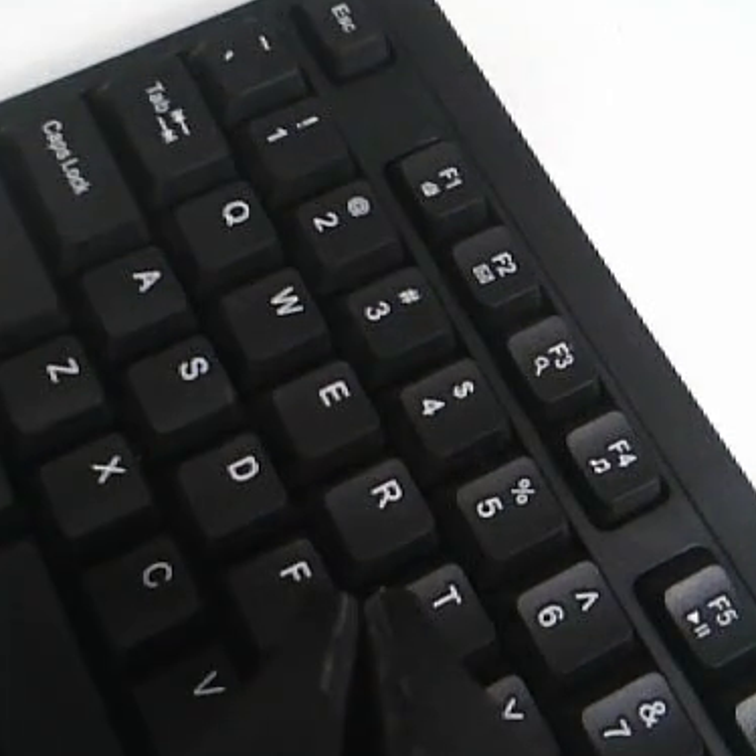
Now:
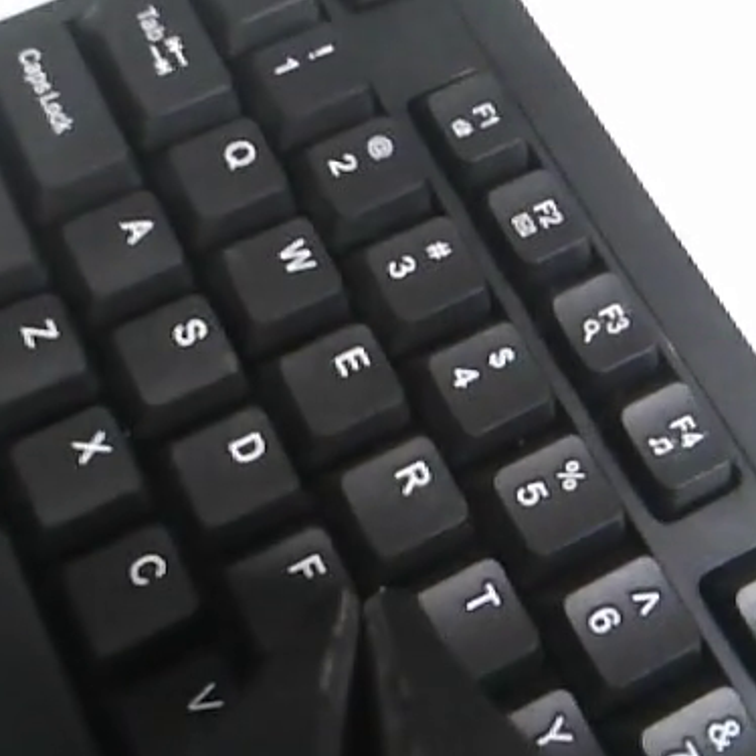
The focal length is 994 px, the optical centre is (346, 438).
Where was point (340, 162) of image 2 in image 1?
[324, 219]
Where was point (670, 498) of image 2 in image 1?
[607, 510]
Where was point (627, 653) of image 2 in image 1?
[570, 644]
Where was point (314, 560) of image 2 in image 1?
[301, 566]
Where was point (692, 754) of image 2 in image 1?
[625, 730]
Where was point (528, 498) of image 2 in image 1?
[486, 511]
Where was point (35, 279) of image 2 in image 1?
[58, 323]
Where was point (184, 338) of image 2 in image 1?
[189, 373]
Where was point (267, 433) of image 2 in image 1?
[261, 456]
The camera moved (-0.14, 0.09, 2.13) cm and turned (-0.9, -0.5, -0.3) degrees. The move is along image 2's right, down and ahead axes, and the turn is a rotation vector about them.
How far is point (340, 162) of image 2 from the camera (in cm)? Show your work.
Match in image 1: (324, 219)
Lens distortion: small
Without the rotation = (324, 219) rotated by (0.9, 0.5, 0.3) degrees = (334, 203)
Parallax in y = 203 - 162 = 41 px
Pixels from centre = 203 - 438 = -235 px
Depth = (focal length * move down - pixels from centre * move ahead) / parallax = (994 * 0.09 - (-235) * 2.13) / 41 = (89.46 - (-500.55)) / 41 = 590.01 / 41 = 14.4 cm
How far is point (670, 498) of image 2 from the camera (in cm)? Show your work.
Match in image 1: (607, 510)
Lens distortion: small
Without the rotation = (607, 510) rotated by (0.9, 0.5, 0.3) degrees = (616, 496)
Parallax in x = 616 - 670 = -54 px
Pixels from centre = 616 - 346 = 270 px
Depth = (focal length * move right - pixels from centre * move ahead) / parallax = (994 * (-0.14) - 270 * 2.13) / (-54) = (-139.16 - 575.1) / (-54) = -714.26 / (-54) = 13.2 cm
